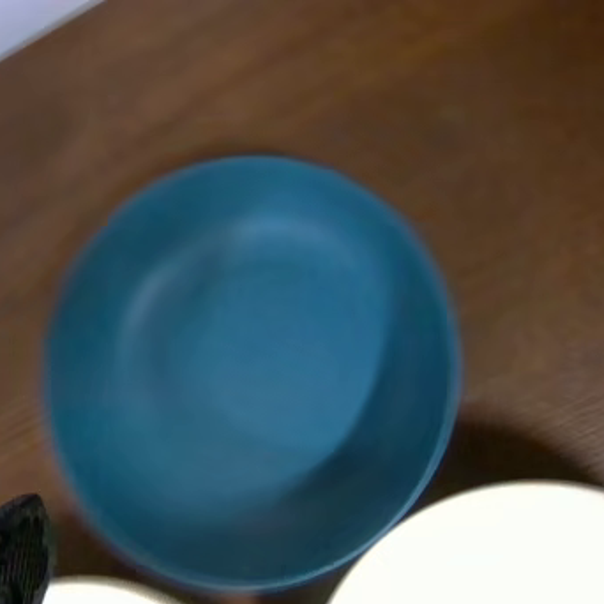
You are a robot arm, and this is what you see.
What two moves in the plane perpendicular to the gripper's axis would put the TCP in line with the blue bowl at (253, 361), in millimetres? Left 43 mm, then down 82 mm
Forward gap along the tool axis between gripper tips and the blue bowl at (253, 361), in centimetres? 20.4 cm
